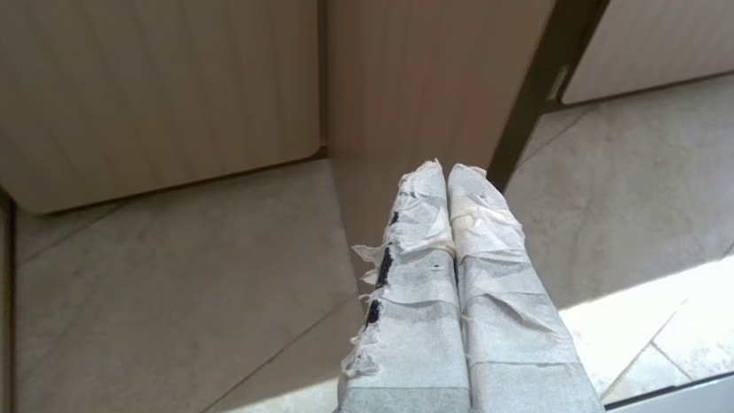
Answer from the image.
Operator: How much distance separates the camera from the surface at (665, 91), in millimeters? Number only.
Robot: 1088
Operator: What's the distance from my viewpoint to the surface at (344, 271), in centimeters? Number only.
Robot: 85.4
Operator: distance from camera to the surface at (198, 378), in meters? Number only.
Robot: 0.761
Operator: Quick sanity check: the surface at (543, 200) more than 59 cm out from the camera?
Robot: Yes.
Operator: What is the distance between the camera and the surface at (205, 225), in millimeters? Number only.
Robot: 880
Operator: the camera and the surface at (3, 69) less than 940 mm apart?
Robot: Yes.
